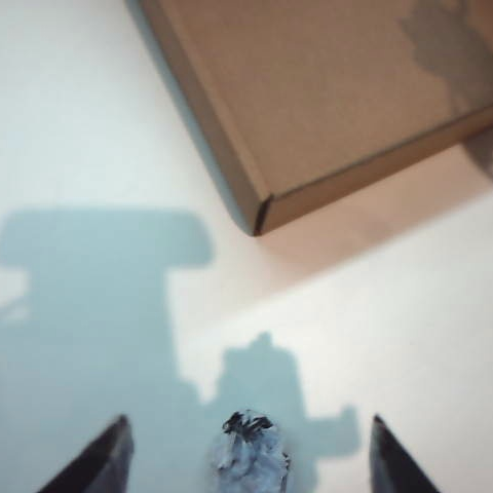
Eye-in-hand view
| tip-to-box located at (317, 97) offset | 1.9cm right, 3.3cm up, 17.3cm forward |
